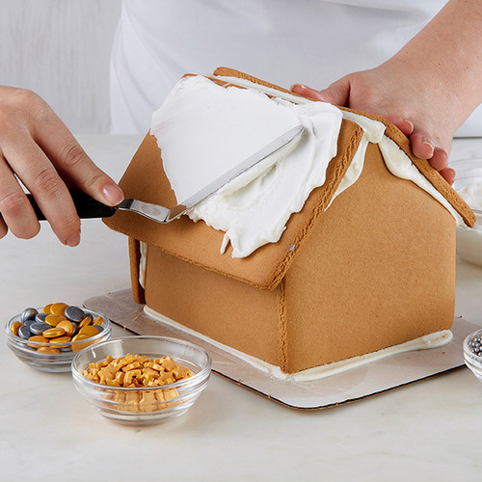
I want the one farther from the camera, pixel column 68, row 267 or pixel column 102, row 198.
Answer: pixel column 68, row 267
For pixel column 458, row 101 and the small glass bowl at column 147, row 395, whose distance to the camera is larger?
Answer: pixel column 458, row 101
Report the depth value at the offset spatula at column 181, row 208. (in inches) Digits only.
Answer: 31.8
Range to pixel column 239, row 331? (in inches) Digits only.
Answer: 31.7
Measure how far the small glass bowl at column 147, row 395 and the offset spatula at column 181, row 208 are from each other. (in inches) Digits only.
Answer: 5.7
